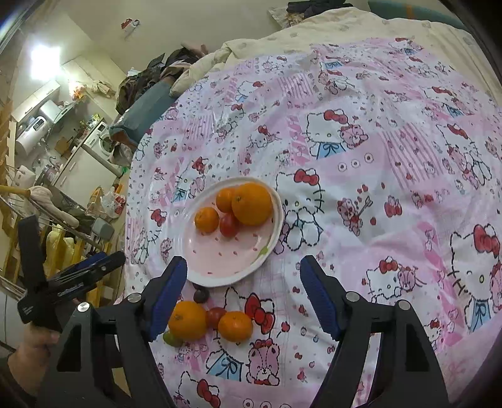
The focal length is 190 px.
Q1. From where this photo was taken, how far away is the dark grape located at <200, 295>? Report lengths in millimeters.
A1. 272 millimeters

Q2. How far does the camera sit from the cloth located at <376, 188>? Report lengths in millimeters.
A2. 217 millimeters

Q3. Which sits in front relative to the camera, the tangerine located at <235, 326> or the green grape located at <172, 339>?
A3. the tangerine

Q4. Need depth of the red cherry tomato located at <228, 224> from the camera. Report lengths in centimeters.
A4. 30.2 centimeters

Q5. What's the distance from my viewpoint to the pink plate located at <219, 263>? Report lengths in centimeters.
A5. 29.6 centimeters

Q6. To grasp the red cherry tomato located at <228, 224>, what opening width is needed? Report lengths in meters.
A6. 0.031 meters

